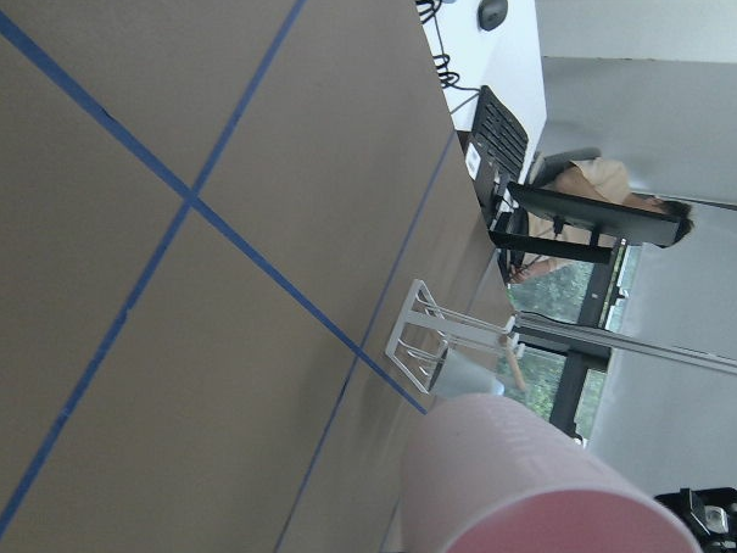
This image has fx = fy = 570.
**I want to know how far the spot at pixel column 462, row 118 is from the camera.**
The spot at pixel column 462, row 118 sits about 121.4 centimeters away.

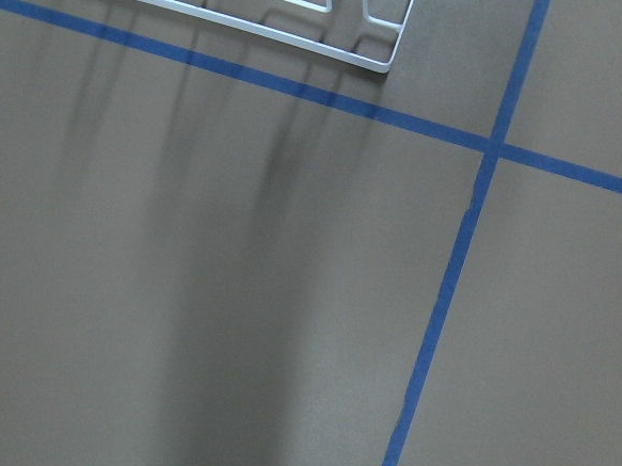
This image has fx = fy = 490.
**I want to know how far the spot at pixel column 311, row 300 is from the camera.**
The spot at pixel column 311, row 300 sits about 34.3 centimeters away.

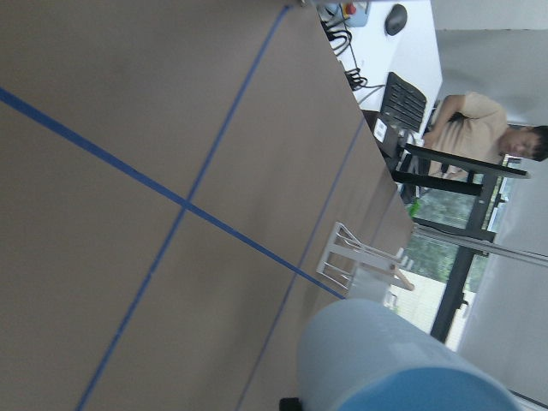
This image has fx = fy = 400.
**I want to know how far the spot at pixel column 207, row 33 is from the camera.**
The spot at pixel column 207, row 33 sits about 50.2 centimeters away.

